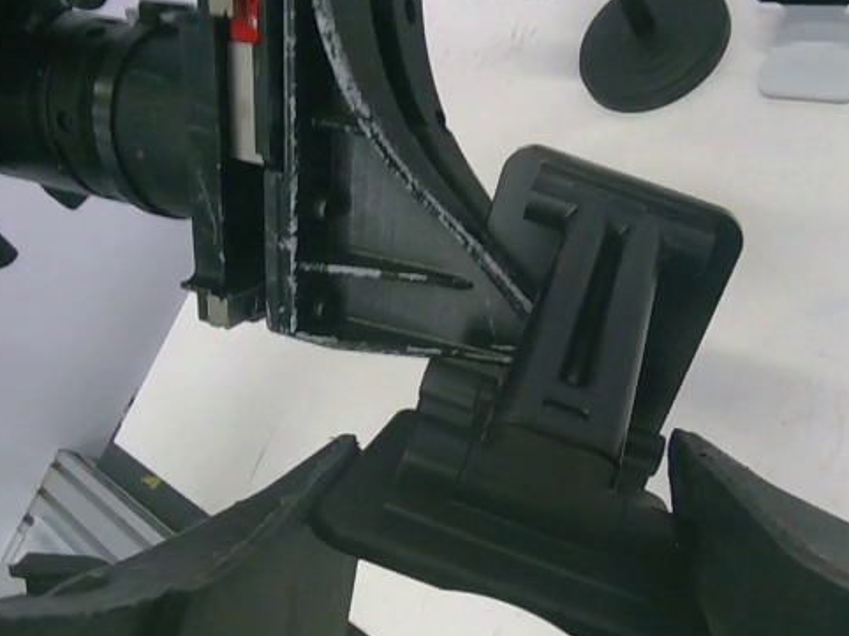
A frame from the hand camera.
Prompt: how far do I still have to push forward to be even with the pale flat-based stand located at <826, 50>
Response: 13.7 inches.

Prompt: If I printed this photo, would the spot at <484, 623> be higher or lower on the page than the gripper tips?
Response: Lower.

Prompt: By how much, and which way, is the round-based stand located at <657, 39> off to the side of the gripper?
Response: Right: 3.7 inches.

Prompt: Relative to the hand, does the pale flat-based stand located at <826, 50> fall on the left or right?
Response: Right.

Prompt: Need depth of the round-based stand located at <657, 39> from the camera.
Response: 19.1 inches.

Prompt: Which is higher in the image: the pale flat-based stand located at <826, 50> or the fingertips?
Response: The pale flat-based stand located at <826, 50>.

